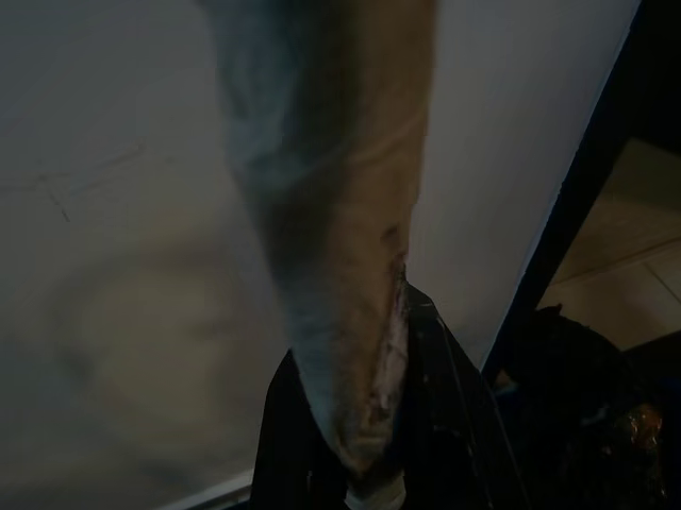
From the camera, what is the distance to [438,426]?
6.3 centimetres

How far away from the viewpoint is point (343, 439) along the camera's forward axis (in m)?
0.07

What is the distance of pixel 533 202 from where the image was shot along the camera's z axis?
12.05 inches

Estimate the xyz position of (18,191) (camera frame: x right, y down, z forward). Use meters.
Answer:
(-0.141, -0.027, 0.187)

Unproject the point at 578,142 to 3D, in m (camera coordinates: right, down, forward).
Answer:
(0.148, -0.070, 0.272)

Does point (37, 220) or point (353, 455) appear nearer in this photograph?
point (353, 455)

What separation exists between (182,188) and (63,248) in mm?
67

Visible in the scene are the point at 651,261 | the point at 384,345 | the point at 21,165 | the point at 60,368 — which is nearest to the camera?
the point at 384,345

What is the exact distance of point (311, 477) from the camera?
6.2 cm

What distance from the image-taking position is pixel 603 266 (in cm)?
89.2

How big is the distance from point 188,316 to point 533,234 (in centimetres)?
26.0

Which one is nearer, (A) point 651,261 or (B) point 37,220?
(B) point 37,220

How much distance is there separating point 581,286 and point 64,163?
923mm

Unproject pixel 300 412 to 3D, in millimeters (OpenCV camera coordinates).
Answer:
(-7, 25, 67)

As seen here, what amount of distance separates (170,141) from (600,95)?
23.7 centimetres

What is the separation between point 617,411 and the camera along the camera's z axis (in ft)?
2.00

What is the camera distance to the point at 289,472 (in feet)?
0.20

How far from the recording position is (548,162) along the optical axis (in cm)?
27.8

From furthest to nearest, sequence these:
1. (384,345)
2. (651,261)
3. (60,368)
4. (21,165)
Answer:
(651,261) → (60,368) → (21,165) → (384,345)

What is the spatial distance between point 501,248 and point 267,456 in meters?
0.31

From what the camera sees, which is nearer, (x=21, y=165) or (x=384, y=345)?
(x=384, y=345)

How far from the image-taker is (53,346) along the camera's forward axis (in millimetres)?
257
